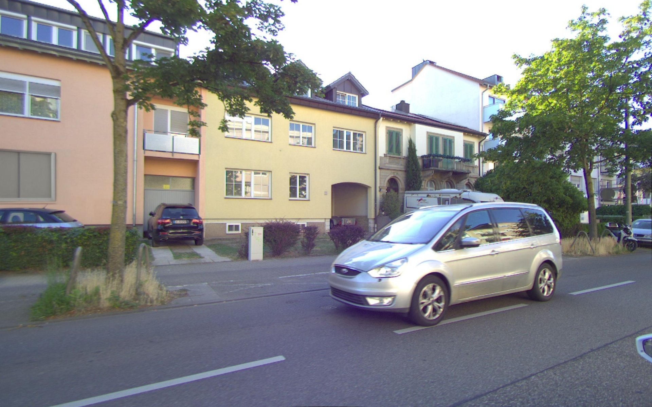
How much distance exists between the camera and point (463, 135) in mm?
27351

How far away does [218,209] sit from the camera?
17.3 metres

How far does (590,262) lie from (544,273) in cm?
631

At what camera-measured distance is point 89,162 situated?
14592mm

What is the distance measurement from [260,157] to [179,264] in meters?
10.2

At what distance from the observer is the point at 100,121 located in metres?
14.8

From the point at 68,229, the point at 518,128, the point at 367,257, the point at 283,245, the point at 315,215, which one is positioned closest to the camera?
the point at 367,257

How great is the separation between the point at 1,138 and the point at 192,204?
25.5ft

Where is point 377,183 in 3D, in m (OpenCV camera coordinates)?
(3.31, -1.47, 22.75)

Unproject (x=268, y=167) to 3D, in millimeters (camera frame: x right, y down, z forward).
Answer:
(-3339, -2058, 18732)

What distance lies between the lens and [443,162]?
2524cm

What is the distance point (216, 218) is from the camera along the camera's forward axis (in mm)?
17391

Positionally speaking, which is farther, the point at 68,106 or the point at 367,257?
the point at 68,106

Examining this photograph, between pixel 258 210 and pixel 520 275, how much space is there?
48.0ft

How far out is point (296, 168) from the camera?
19.6 meters

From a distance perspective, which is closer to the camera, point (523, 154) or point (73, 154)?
point (523, 154)

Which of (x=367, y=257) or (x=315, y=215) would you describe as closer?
(x=367, y=257)

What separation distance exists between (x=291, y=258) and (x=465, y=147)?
2174cm

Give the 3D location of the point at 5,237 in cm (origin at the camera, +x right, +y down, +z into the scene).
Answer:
(-758, 71, 785)

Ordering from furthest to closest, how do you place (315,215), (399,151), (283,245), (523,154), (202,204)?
1. (399,151)
2. (315,215)
3. (202,204)
4. (523,154)
5. (283,245)

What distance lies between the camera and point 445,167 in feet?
77.7

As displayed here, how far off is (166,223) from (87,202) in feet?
16.0

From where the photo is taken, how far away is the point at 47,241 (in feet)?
27.1
